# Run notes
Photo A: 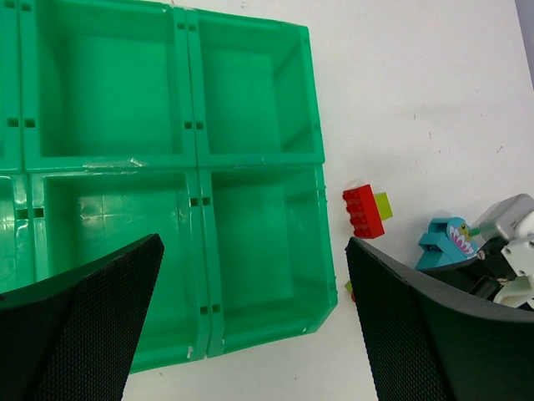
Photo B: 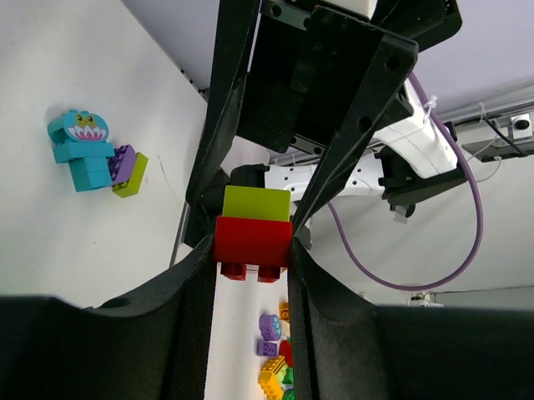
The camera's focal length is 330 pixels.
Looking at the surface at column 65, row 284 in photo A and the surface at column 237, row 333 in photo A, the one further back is the surface at column 237, row 333 in photo A.
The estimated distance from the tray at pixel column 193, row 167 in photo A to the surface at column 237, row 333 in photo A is 15.9 centimeters.
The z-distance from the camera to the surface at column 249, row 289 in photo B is 75.1 centimeters.
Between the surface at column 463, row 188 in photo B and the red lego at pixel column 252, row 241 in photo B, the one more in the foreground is the red lego at pixel column 252, row 241 in photo B.
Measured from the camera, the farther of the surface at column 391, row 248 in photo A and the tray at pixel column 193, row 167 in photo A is the surface at column 391, row 248 in photo A.
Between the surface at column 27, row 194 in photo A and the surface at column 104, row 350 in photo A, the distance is 18.3 centimeters.
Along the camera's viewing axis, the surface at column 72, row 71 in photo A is 31.4 centimeters out.
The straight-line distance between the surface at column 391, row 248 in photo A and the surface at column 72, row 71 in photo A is 42.0 centimeters.
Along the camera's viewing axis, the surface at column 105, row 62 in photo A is 32.6 centimeters out.
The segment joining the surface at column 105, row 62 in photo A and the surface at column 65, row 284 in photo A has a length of 30.7 centimeters.
